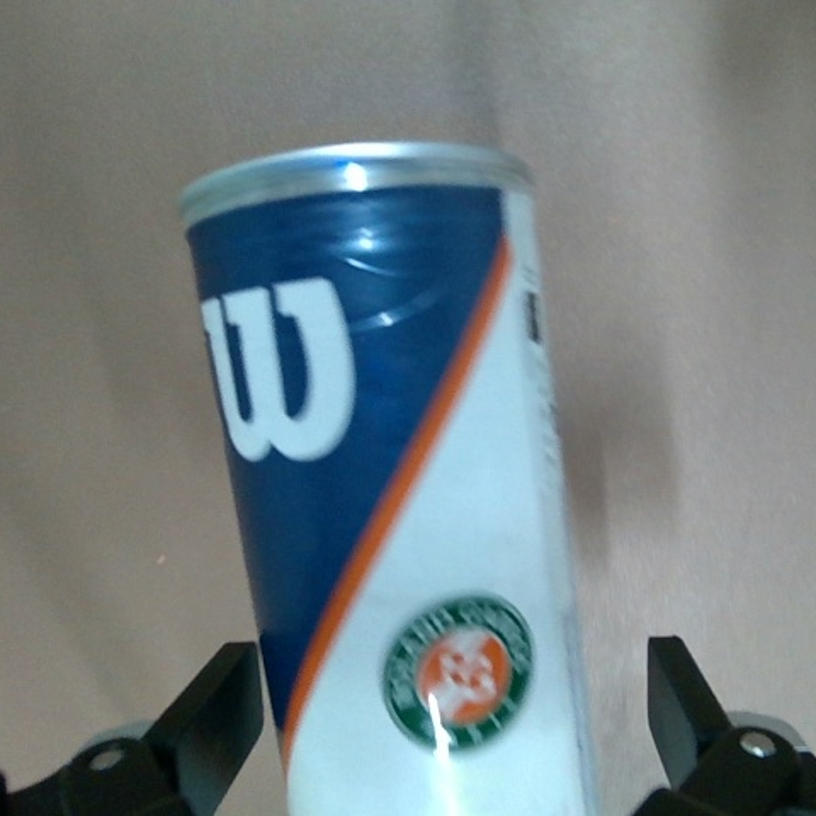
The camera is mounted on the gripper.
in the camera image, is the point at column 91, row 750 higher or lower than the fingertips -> lower
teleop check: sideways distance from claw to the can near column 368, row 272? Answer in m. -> 0.011 metres to the left
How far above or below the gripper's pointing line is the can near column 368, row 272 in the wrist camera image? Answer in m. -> 0.088 metres up
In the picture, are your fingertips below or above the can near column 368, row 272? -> below
